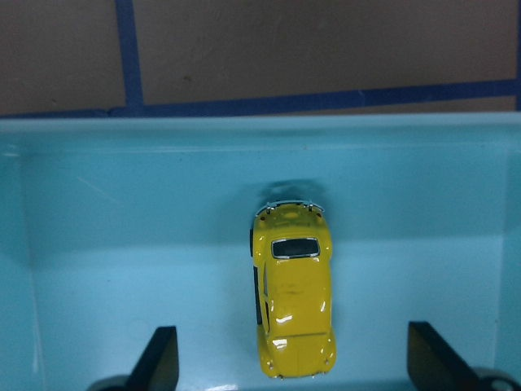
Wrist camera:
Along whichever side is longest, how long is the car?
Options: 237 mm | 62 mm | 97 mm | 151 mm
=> 97 mm
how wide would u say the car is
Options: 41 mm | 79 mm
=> 41 mm
